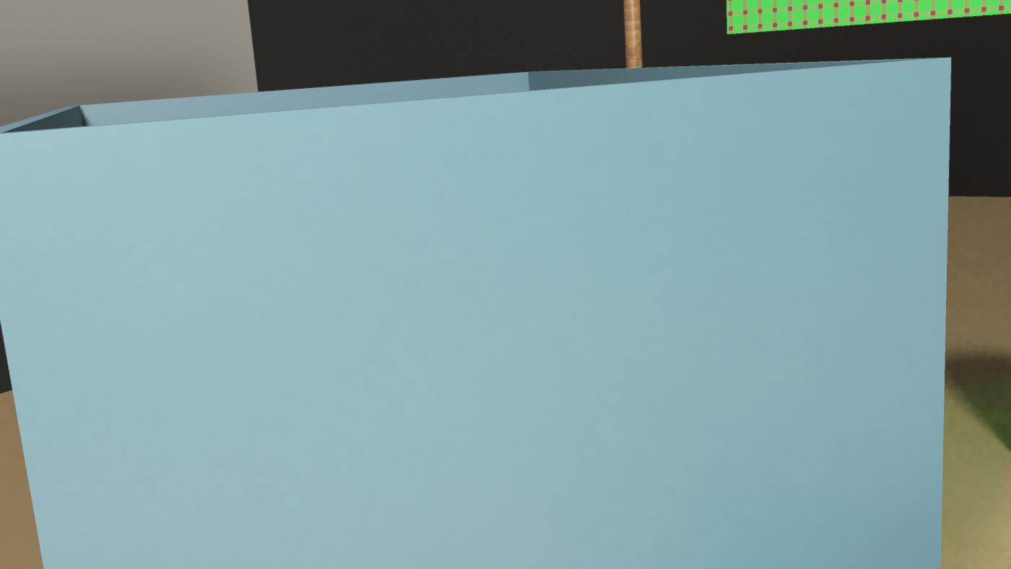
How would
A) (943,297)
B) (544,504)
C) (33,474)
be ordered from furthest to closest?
(943,297) → (544,504) → (33,474)

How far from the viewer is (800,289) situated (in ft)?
1.14

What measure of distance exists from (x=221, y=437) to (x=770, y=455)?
7.16 inches

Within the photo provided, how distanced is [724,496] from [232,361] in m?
0.17

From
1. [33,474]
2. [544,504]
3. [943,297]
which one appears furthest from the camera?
[943,297]

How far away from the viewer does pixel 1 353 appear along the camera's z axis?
4170mm

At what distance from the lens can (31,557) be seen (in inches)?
20.88

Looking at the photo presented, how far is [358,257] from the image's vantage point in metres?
0.30

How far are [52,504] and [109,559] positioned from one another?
0.02 m

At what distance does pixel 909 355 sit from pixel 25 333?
284 mm

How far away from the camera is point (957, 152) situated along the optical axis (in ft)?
9.95

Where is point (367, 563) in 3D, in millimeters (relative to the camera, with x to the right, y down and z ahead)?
(-41, 84, 315)

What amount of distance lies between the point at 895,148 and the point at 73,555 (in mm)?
283

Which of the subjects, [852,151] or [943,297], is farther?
[943,297]

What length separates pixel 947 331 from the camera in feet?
2.67

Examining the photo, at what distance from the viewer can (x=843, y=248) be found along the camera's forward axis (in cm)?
35.1

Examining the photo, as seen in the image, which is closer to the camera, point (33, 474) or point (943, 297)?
point (33, 474)

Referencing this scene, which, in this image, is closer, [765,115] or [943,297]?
[765,115]

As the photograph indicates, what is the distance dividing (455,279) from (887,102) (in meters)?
0.16

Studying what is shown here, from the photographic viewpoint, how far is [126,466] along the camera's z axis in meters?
0.29

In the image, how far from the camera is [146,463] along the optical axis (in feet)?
0.95

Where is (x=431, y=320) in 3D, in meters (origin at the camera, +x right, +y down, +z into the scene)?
(-0.022, 0.011, 0.308)

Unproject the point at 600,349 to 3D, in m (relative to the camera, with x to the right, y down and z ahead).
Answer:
(0.030, 0.020, 0.328)
